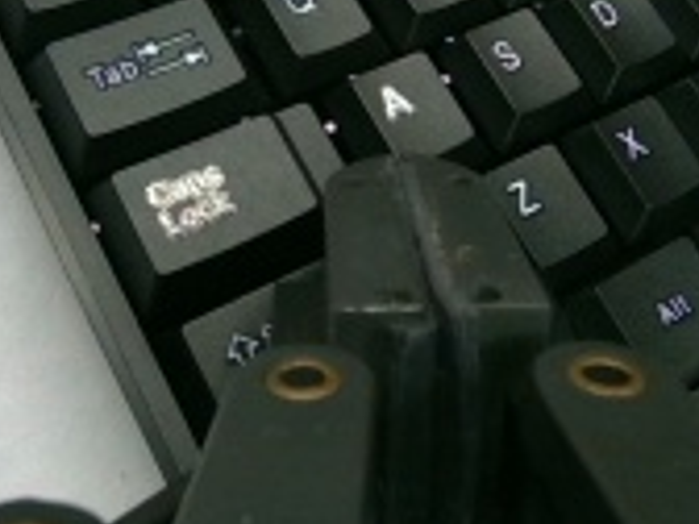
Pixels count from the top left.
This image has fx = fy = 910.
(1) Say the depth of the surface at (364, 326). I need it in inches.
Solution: 2.9 in
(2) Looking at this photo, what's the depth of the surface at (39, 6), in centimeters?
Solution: 10.9 cm
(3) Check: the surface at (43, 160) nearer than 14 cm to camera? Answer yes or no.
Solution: yes
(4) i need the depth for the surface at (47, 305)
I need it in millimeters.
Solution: 119 mm
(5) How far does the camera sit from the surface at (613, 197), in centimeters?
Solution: 12.3 cm
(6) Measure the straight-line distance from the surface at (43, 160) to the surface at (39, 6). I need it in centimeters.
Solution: 2.0 cm
